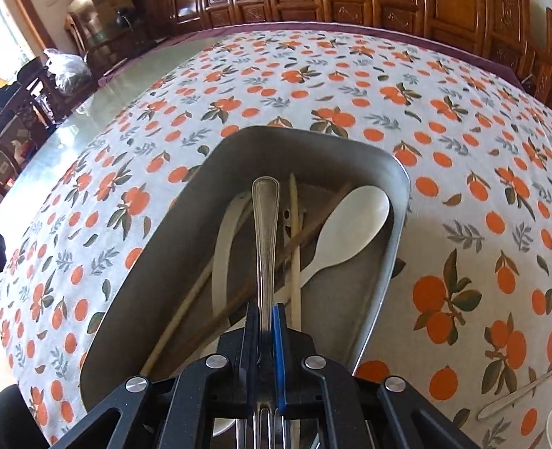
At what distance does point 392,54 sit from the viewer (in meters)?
0.348

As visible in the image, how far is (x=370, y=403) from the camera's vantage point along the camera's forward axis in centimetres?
6.1

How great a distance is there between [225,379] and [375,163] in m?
0.139

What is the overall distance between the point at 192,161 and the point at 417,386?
0.880ft

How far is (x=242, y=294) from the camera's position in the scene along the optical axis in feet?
0.508

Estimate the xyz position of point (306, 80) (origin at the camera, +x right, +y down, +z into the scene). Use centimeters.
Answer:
(4.2, -19.6, 30.8)

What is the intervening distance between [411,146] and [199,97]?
28.9cm

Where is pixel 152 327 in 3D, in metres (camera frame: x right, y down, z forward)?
(-0.079, 0.064, 0.141)

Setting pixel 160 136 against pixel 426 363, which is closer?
pixel 426 363

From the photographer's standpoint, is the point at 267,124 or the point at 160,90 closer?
the point at 267,124

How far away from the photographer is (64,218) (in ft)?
0.822

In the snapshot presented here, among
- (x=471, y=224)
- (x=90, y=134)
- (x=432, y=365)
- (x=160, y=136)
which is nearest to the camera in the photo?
(x=432, y=365)

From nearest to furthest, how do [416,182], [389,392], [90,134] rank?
[389,392] < [416,182] < [90,134]

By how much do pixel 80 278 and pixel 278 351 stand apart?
22.2cm

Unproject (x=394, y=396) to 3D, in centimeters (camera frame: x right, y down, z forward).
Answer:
(3.6, 4.9, 5.7)

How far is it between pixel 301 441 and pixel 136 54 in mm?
1854

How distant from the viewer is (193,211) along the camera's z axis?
15.7 cm

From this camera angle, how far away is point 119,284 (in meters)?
0.181

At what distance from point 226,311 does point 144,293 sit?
0.051 meters

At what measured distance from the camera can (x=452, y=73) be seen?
0.303 metres

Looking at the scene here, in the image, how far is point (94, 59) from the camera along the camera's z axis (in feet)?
3.394

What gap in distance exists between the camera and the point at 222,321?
14.6cm

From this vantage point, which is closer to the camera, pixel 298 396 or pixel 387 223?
pixel 298 396
